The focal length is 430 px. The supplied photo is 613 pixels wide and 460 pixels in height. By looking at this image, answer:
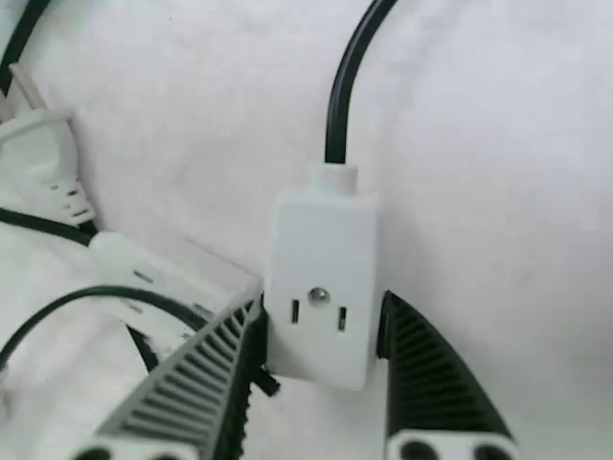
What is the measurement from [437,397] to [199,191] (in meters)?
0.097

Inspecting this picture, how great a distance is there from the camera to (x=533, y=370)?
14.0cm

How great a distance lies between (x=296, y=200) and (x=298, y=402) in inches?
3.58

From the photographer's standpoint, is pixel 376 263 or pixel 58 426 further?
pixel 58 426

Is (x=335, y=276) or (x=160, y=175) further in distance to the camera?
(x=160, y=175)

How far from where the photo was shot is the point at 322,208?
102mm

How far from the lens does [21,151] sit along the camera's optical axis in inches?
5.55

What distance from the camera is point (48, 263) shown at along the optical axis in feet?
0.541

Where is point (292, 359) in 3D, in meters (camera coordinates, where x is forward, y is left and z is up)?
(0.110, 0.004, -0.033)

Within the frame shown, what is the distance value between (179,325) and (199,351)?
0.040 metres

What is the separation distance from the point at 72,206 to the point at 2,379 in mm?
97

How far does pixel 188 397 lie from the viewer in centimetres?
8.5

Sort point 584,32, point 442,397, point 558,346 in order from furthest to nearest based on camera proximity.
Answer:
1. point 558,346
2. point 584,32
3. point 442,397

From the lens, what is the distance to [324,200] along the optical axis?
10.2cm

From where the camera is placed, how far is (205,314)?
13.3 cm

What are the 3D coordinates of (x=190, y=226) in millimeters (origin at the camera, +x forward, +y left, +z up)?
(148, 40, 1)

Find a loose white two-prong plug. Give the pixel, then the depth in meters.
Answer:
(44, 154), 0.140 meters

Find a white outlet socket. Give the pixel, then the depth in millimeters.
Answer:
[321,278], 104 millimeters

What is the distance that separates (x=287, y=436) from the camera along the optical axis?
16.5cm
